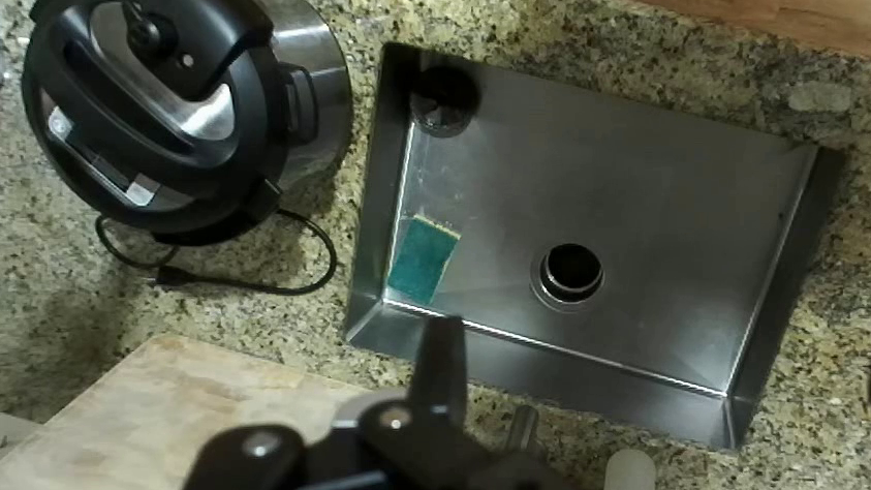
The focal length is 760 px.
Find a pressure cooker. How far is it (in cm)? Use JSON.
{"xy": [168, 94], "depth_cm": 62.2}
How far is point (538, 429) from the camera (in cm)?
95.0
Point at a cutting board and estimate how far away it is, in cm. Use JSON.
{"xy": [106, 477], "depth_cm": 75.9}
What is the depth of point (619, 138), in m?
0.967
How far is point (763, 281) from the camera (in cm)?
98.7
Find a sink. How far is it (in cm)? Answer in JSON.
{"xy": [653, 167], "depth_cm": 97.1}
